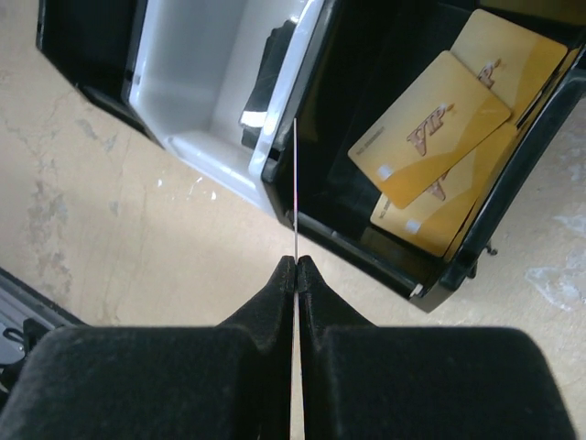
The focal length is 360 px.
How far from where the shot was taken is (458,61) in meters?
0.209

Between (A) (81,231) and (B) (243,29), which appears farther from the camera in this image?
(A) (81,231)

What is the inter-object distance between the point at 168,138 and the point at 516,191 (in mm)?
242

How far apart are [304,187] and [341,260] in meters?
0.072

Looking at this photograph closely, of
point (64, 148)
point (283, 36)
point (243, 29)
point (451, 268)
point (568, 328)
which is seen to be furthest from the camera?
point (64, 148)

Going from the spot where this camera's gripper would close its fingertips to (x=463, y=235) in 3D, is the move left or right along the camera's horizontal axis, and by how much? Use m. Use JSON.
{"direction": "right", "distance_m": 0.077}

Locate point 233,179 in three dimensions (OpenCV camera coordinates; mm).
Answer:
(-49, -34, 267)

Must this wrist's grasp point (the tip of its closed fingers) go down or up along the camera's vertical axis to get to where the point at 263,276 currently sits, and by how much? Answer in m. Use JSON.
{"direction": "down", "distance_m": 0.030}

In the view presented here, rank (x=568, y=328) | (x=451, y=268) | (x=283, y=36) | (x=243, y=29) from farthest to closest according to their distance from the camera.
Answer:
1. (x=243, y=29)
2. (x=283, y=36)
3. (x=568, y=328)
4. (x=451, y=268)

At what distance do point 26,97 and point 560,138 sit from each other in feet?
1.875

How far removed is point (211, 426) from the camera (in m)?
0.029

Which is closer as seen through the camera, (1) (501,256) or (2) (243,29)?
(1) (501,256)

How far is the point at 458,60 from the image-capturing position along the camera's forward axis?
0.687ft

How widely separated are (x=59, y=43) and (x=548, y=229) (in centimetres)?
39.2

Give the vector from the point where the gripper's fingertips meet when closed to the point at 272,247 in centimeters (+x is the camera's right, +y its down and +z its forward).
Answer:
(-2.2, 0.4, 16.3)

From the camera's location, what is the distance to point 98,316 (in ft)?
1.529

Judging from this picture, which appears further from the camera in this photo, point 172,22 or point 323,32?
point 172,22

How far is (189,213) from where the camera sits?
13.86 inches

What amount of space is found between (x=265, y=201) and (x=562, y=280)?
0.189 meters

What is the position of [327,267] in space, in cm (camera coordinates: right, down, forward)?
(2.3, 3.4, 29.0)

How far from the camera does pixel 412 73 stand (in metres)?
0.233

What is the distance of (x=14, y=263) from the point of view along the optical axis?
55.6 cm

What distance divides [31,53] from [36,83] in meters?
0.035

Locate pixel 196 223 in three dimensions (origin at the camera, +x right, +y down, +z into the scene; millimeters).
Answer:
(-100, -2, 350)

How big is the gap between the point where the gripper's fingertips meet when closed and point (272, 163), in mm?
75

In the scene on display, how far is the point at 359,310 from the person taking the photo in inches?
11.12

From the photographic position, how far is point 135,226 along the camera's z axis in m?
0.397
